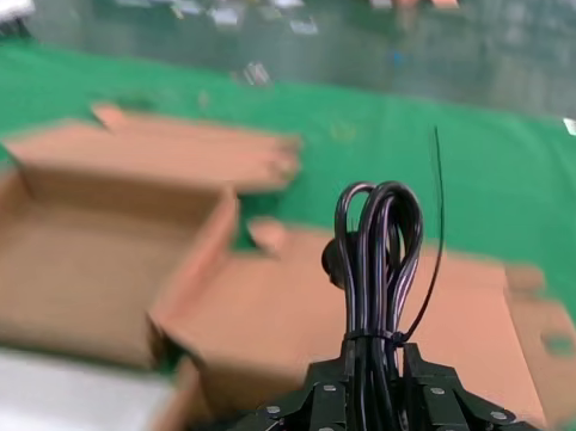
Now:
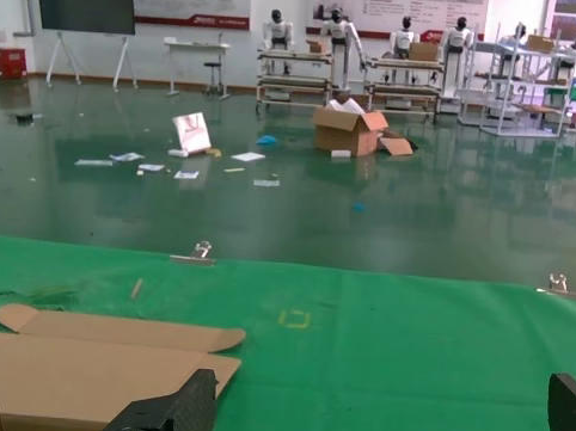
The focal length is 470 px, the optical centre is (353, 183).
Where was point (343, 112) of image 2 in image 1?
out of view
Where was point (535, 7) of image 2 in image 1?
out of view
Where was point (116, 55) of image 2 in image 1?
out of view
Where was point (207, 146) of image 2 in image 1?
out of view
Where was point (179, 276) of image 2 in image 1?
[239, 92]
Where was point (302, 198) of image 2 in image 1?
[340, 46]
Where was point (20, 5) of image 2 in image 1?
out of view
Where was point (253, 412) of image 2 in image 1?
[312, 194]
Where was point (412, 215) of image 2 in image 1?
[450, 69]
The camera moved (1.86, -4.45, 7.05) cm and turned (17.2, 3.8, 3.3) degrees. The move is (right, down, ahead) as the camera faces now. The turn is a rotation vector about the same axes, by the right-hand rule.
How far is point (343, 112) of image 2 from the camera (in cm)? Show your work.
Same point in image 1: out of view, so can't triangulate
Depth ≈ 426.9 cm
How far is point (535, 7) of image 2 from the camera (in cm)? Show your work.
Same point in image 1: out of view, so can't triangulate
Depth ≈ 698.0 cm
